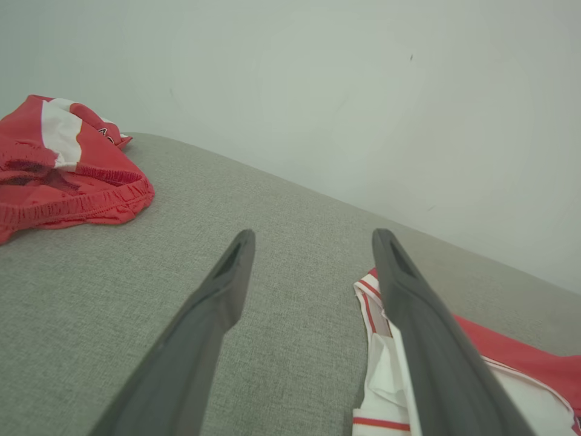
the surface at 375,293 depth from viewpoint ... 27.0cm
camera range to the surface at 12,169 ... 25.6cm
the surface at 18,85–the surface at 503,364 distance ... 94.1cm
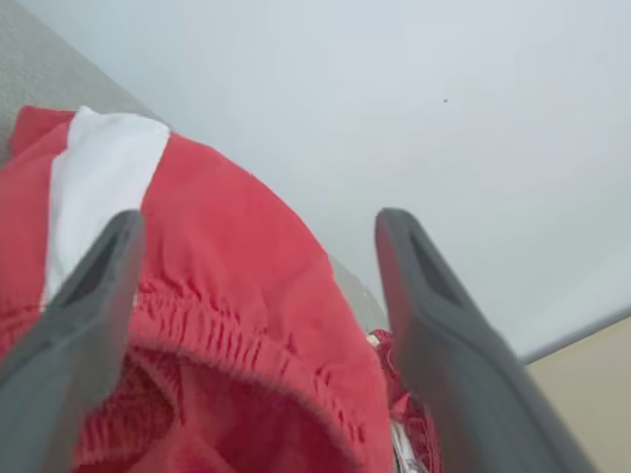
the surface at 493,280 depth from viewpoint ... 103.5cm
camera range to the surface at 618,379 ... 107.7cm
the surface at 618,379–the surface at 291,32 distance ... 87.3cm
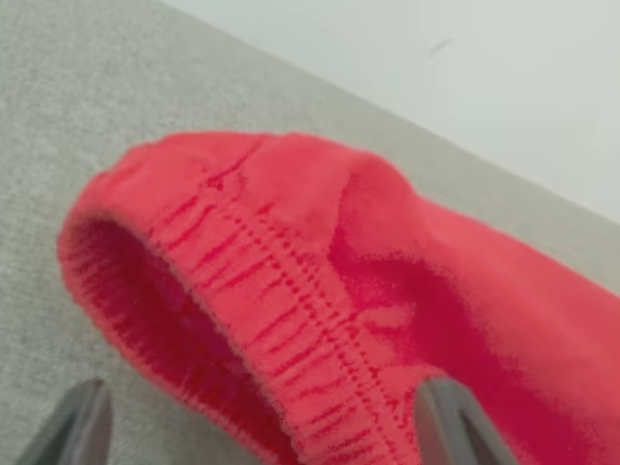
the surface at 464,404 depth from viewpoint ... 9.9cm
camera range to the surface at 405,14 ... 53.9cm
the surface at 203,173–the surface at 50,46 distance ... 14.1cm
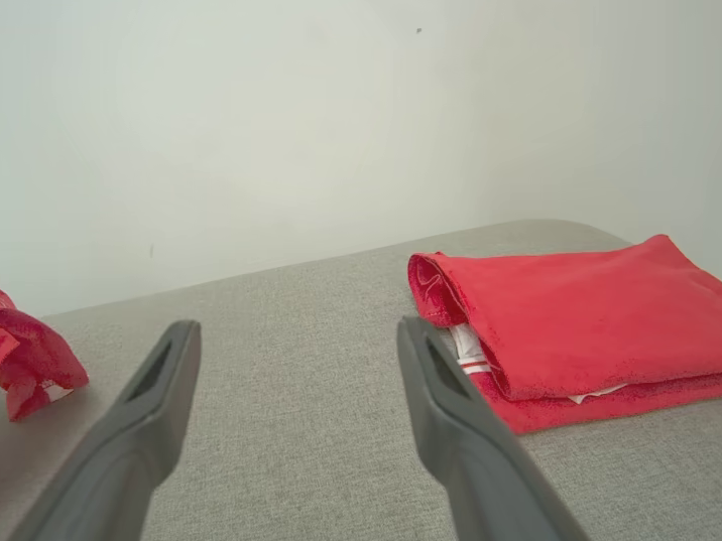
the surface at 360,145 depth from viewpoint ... 64.8cm
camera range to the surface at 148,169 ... 60.6cm
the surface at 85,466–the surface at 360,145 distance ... 61.1cm
